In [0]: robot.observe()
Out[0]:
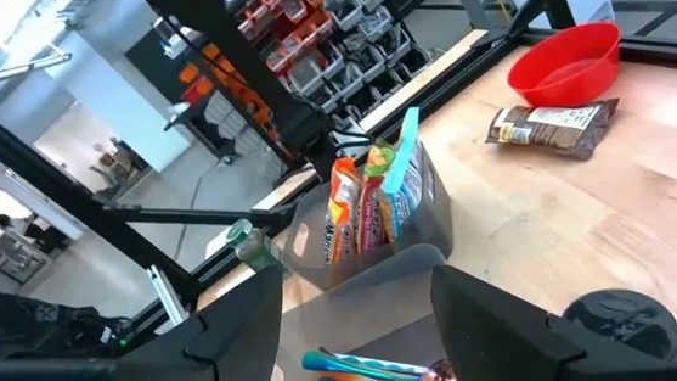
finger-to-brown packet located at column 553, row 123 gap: 420 millimeters
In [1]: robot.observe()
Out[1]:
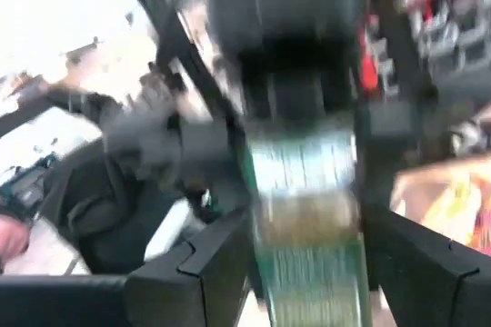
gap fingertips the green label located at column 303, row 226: 11 millimeters
